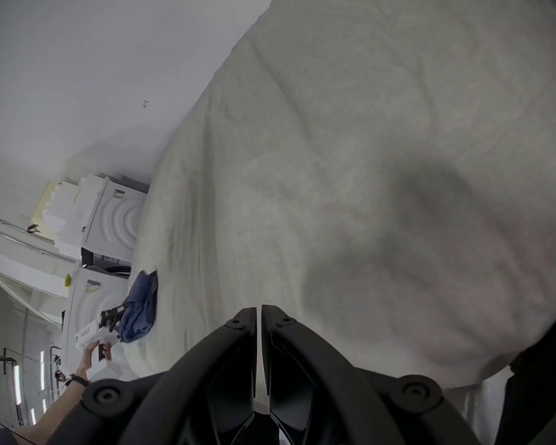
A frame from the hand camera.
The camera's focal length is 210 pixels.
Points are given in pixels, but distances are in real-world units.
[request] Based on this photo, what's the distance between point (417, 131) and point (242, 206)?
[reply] 19.5 centimeters
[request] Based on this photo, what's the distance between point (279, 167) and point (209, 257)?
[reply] 15.5 centimeters
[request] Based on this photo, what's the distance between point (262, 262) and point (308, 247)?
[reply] 5.5 centimeters
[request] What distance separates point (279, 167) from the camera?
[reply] 21.7 centimeters
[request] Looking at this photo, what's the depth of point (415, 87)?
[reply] 11.9 centimeters
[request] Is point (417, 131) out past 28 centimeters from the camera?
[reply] no
